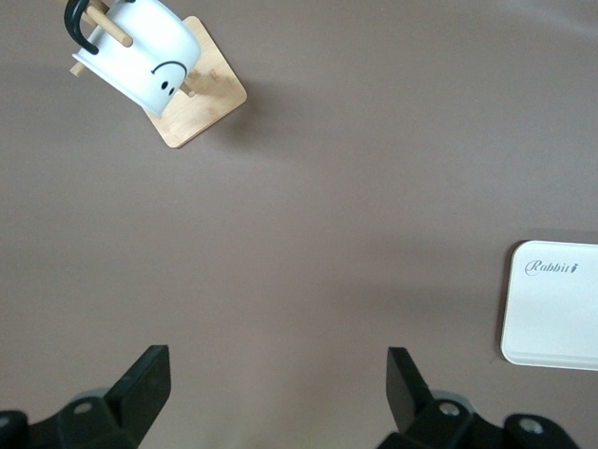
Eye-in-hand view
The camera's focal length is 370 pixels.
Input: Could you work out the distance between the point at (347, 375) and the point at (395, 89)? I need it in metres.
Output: 0.503
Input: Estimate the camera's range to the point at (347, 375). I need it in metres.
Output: 0.659
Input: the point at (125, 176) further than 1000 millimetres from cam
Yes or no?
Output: No.
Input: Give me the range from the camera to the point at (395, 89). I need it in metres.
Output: 0.609
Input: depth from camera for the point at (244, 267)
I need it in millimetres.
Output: 649
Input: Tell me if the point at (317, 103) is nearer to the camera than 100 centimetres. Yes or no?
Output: Yes.
